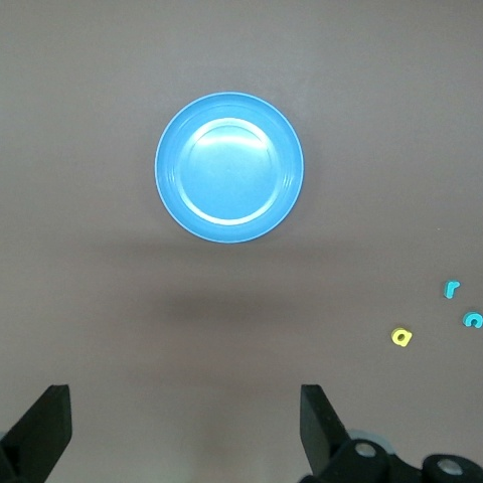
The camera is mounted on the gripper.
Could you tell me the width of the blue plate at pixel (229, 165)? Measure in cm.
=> That'd be about 19.9 centimeters.
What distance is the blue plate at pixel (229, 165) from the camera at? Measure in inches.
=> About 21.2 inches from the camera.
